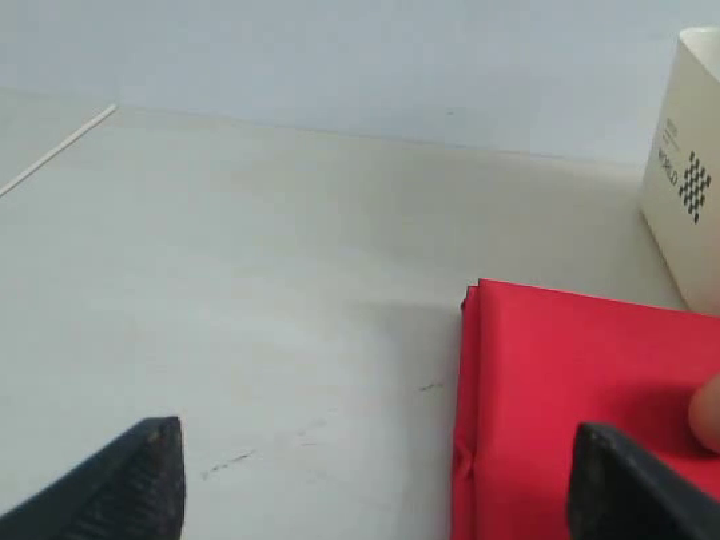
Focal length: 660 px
[request] Suppose you trimmed away the left half of the picture. Would most of the red cloth at pixel <551, 360> remain?
[reply] yes
[request] If you stood in front of the camera looking at it, would the red cloth at pixel <551, 360> be on your left?
[reply] yes
